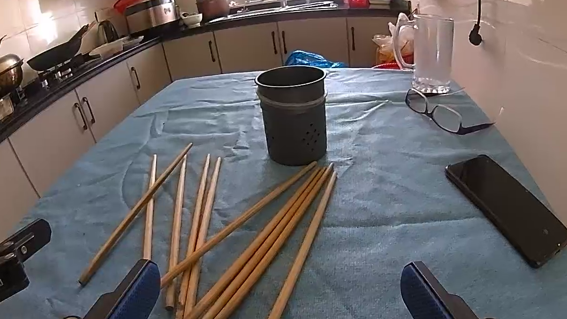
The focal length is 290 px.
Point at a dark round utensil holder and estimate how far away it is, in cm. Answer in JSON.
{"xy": [292, 93], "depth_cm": 29.1}
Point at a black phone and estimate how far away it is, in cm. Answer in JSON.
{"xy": [527, 222], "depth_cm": 21.1}
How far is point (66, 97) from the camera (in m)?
0.920
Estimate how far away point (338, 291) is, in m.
0.207
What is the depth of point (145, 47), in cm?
140.1
